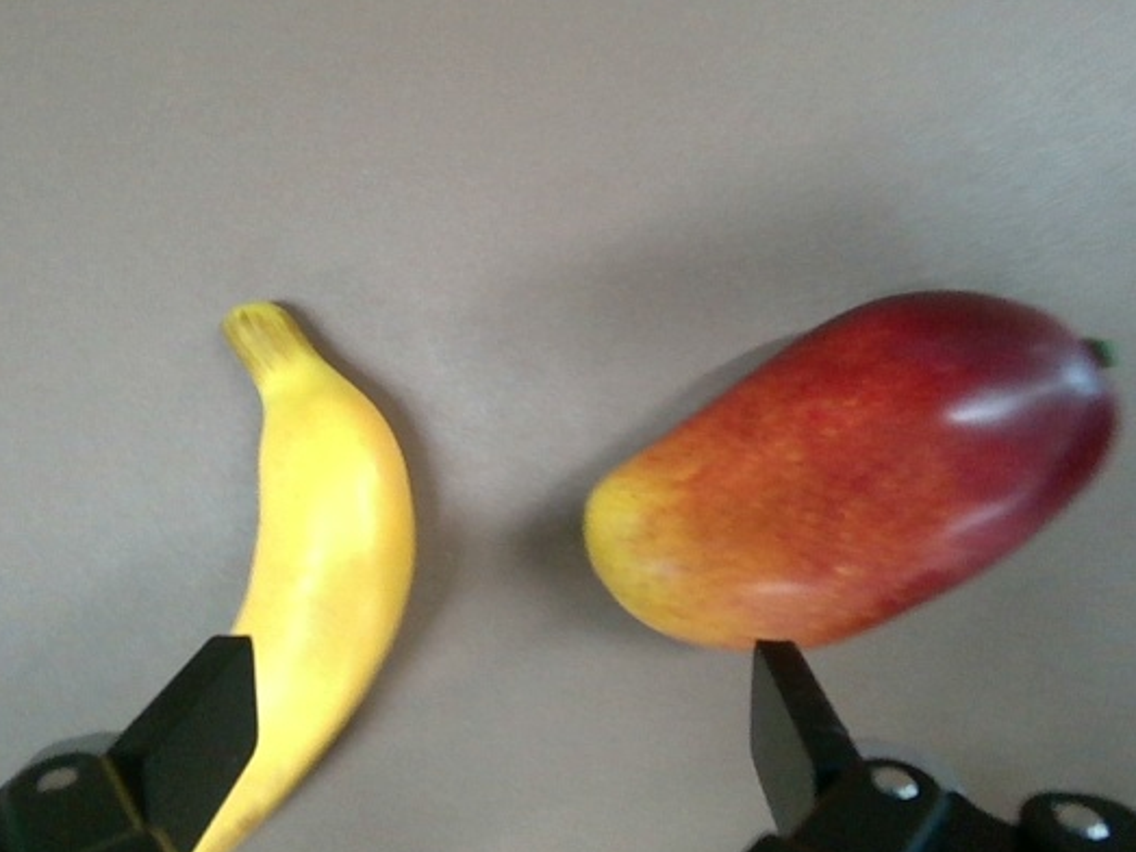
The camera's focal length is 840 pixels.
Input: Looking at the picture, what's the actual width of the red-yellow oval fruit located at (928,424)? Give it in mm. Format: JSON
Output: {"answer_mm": 60}
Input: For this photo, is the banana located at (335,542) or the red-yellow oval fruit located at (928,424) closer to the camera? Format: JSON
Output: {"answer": "red-yellow oval fruit"}
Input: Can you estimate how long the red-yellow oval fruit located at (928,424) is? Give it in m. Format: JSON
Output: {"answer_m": 0.114}
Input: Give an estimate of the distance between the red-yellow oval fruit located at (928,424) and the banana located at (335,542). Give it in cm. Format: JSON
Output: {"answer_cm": 13.6}
